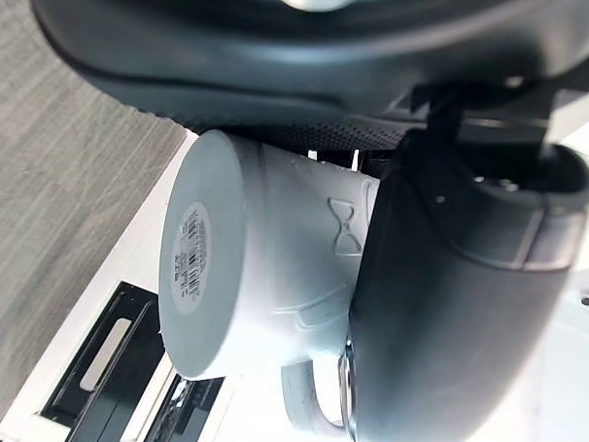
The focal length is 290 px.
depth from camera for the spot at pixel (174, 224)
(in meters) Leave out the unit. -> 0.099
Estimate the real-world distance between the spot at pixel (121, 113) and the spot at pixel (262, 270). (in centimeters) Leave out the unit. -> 139.6
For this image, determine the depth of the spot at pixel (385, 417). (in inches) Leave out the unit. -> 2.5
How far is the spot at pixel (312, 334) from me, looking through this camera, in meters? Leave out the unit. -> 0.070
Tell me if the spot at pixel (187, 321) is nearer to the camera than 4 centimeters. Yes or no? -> no
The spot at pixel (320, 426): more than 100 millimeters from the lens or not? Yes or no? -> no
